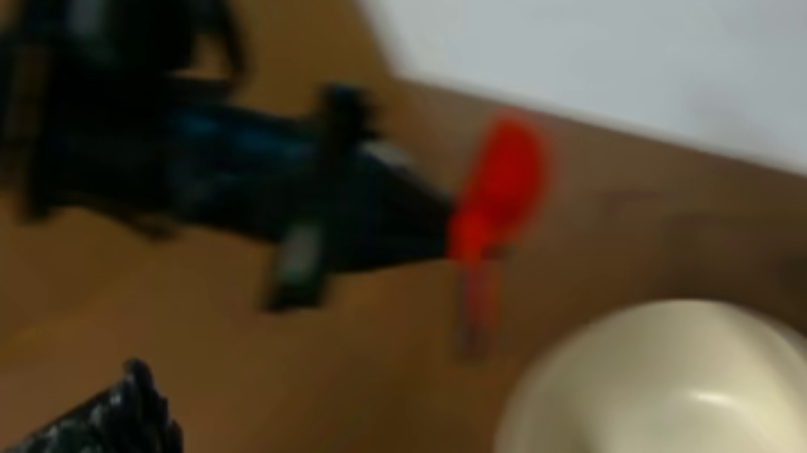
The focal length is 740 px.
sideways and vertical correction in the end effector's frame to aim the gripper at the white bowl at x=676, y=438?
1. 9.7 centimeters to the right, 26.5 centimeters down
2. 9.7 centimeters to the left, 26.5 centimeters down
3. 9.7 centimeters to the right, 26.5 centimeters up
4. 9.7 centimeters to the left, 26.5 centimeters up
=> 1
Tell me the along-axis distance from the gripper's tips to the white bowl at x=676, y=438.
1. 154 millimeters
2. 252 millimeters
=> 2
